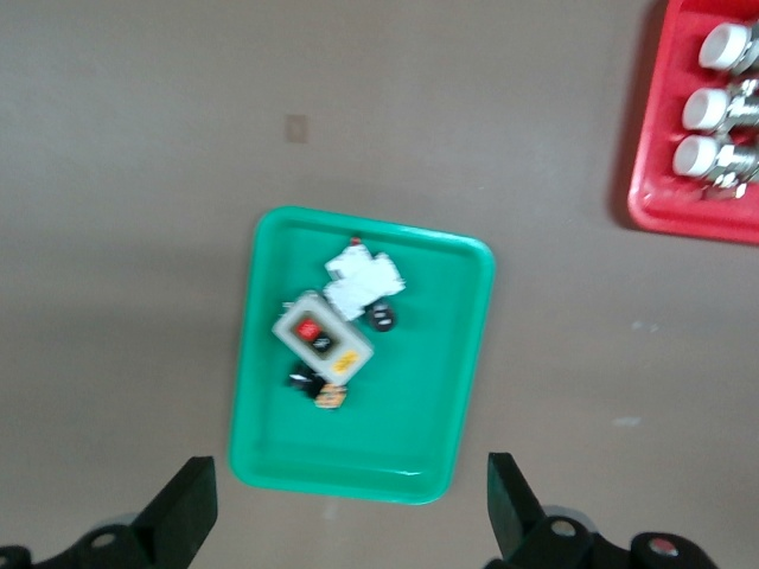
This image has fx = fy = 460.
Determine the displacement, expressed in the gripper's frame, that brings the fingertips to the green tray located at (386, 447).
13mm to the right, 167mm down, 388mm forward.

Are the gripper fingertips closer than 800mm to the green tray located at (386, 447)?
Yes.

